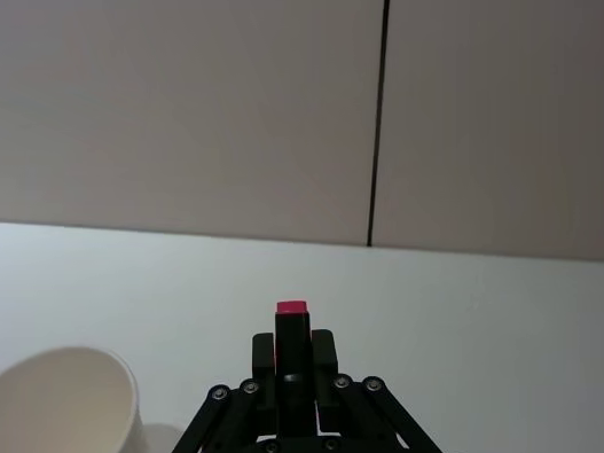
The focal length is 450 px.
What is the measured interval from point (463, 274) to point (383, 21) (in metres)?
0.254

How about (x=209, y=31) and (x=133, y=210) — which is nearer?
(x=209, y=31)

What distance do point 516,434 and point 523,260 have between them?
7.37 inches

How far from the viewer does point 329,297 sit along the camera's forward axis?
438mm

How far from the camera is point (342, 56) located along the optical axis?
408mm

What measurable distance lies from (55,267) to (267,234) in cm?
23.9

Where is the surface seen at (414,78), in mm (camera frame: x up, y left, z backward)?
(137, -103, -415)

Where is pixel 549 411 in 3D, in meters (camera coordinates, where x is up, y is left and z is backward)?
(-0.143, -0.192, -0.359)

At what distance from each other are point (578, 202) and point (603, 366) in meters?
0.182

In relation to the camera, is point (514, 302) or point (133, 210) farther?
point (133, 210)

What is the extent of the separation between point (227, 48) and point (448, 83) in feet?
0.681

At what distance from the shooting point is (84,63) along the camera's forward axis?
434 mm

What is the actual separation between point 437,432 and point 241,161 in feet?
1.048

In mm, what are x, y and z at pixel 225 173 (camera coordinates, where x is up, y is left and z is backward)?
(60, 87, -507)

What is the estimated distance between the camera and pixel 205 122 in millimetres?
466

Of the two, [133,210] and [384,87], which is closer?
[384,87]

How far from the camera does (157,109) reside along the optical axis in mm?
461

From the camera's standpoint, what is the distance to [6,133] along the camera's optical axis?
19.57 inches

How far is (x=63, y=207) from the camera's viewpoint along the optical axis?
1.850ft

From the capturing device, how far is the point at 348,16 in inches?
15.15

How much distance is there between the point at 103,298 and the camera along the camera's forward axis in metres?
0.440
